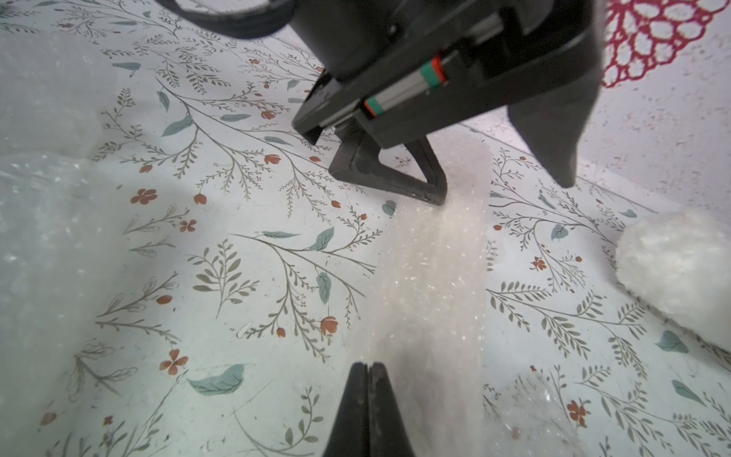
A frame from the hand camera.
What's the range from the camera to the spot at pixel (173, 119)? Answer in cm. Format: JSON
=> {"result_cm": 27.6}
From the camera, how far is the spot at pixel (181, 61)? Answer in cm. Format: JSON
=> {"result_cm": 34.3}
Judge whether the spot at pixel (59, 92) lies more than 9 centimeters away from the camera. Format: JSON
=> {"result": true}
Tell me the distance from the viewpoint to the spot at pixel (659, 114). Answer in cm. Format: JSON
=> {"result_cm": 33.4}
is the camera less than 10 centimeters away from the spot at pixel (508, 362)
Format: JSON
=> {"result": false}
